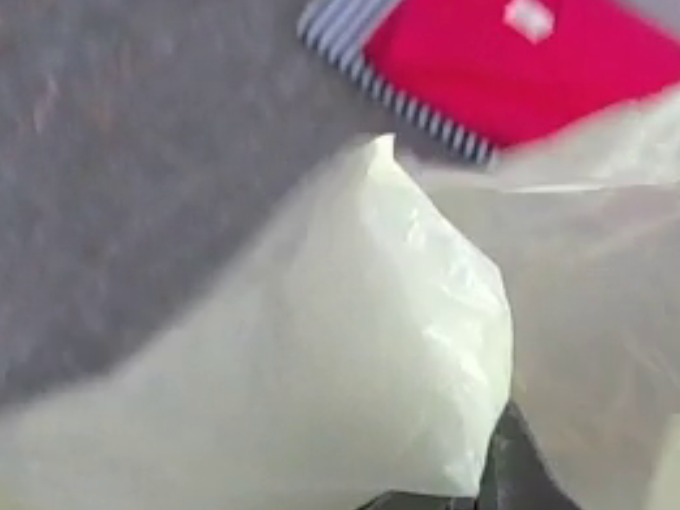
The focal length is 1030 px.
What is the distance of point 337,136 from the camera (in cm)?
69.9

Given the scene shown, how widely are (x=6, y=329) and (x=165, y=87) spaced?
0.197 m

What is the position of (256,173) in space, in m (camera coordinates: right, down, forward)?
(-0.051, -0.052, 0.664)

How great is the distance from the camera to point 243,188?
65.4cm

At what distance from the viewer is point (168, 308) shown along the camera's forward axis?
1.958 ft

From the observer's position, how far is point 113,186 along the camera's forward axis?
62.9 cm

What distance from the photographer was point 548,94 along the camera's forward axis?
72.3 centimetres

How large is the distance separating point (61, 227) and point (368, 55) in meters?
0.238

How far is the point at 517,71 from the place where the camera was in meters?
0.723

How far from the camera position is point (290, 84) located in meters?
0.711

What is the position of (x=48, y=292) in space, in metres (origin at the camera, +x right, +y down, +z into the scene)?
(-0.156, 0.021, 0.581)

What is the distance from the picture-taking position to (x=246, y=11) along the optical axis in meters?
0.733

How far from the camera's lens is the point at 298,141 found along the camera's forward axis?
0.687 metres

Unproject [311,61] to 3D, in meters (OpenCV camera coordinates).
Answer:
(-0.018, -0.135, 0.727)
